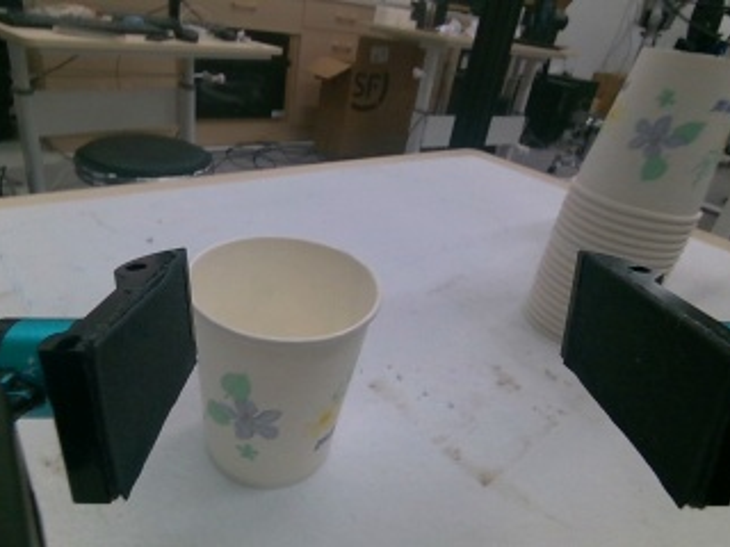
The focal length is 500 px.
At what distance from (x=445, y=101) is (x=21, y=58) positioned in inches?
68.79

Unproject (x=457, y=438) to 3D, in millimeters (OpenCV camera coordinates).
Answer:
(43, 78, 236)

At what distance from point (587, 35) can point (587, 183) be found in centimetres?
406.2

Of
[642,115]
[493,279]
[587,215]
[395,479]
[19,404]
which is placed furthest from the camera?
[493,279]

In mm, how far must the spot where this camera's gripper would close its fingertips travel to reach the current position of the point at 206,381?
94

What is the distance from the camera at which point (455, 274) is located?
386 mm

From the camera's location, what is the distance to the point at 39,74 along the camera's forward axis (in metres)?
1.789

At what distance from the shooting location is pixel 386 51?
2510 mm

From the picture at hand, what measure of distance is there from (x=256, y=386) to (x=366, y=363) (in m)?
0.113

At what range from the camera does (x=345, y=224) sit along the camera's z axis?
1.424 feet

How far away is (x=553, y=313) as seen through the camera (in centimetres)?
32.2

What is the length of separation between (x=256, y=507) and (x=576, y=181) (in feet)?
0.833

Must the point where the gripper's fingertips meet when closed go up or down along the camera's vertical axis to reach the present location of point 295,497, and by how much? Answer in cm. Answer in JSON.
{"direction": "down", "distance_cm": 8.1}

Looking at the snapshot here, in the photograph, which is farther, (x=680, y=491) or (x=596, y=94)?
(x=596, y=94)

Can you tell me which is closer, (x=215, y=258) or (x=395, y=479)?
(x=215, y=258)

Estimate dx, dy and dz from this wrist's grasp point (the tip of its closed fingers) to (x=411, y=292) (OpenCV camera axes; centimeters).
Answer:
(2.9, 0.6, 23.5)

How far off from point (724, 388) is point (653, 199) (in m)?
0.238

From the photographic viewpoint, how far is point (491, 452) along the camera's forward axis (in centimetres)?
23.2

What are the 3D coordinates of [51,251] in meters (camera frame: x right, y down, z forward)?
(-0.210, -0.015, 0.318)

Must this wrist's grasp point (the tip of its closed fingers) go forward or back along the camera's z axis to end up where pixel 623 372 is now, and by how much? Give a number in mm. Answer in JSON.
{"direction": "back", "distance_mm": 23}

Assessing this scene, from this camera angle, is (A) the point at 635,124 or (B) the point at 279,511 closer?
(B) the point at 279,511

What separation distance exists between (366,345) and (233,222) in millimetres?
180

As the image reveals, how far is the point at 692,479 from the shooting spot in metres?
0.075

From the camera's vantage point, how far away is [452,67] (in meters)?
2.363

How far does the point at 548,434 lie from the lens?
0.816 feet

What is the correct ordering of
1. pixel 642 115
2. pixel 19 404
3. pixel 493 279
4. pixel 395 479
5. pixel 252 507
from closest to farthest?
1. pixel 19 404
2. pixel 252 507
3. pixel 395 479
4. pixel 642 115
5. pixel 493 279

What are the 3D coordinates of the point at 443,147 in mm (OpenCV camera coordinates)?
(371, -605, 2391)
